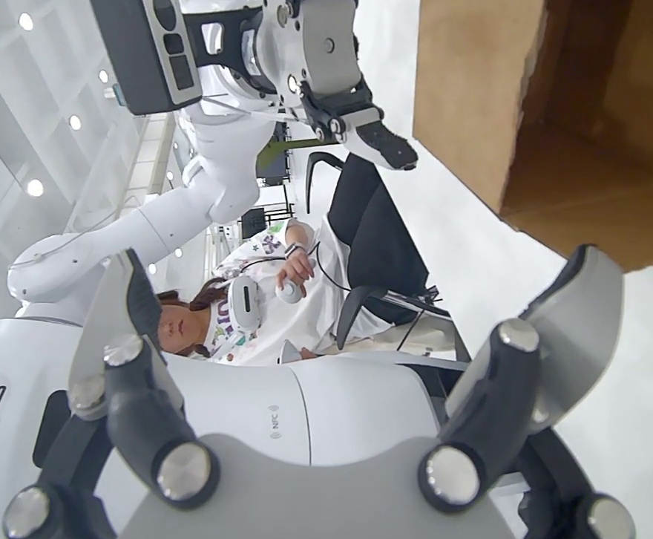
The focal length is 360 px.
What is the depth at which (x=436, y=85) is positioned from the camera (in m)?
0.143

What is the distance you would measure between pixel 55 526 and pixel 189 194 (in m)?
0.523

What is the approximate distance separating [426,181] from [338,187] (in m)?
0.515

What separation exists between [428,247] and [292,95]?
0.799 feet

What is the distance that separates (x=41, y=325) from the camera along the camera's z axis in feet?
1.337

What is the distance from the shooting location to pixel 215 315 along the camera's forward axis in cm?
103.9

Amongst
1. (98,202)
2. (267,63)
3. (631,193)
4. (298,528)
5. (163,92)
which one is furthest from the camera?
(98,202)

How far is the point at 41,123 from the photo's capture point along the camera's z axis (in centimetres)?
469.4

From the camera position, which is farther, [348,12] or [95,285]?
[95,285]

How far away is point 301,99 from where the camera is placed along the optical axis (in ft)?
0.684

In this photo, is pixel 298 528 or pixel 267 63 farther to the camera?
pixel 267 63

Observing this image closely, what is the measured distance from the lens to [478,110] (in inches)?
4.76

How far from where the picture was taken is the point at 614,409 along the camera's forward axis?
7.24 inches

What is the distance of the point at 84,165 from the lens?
5553mm

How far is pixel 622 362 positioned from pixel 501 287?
0.105 m

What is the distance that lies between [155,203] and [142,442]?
0.532m

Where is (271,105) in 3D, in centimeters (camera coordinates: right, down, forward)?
(-4.8, -13.7, 28.1)

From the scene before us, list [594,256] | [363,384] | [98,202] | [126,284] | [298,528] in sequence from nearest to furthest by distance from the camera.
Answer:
[298,528]
[594,256]
[126,284]
[363,384]
[98,202]

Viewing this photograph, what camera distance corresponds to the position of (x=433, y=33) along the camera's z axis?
0.135 meters

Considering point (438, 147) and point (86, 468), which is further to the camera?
point (438, 147)

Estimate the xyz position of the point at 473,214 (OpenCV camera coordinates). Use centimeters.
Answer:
(12.2, -4.6, 28.8)

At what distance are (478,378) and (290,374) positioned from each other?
452 millimetres

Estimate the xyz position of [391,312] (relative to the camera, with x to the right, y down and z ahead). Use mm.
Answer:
(154, 103, 880)
